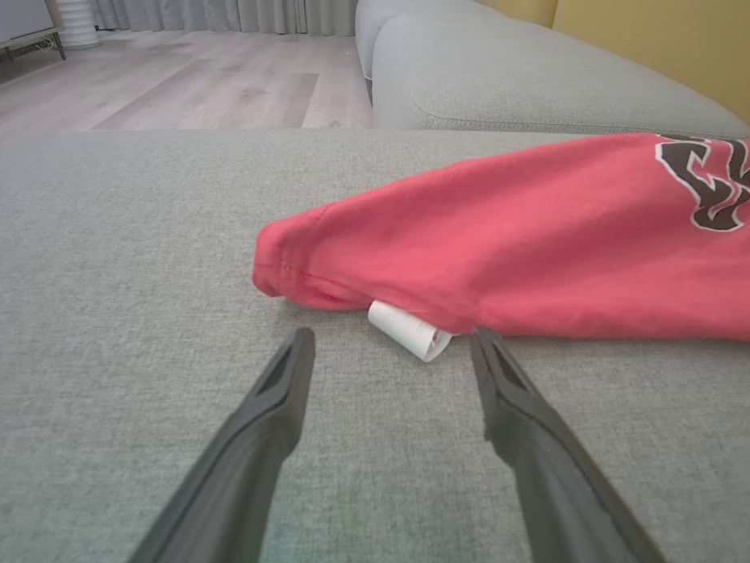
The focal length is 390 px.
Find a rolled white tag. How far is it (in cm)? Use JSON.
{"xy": [410, 329], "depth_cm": 14.1}
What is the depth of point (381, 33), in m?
1.218
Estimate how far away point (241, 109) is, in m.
1.551
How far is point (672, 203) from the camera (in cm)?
18.1
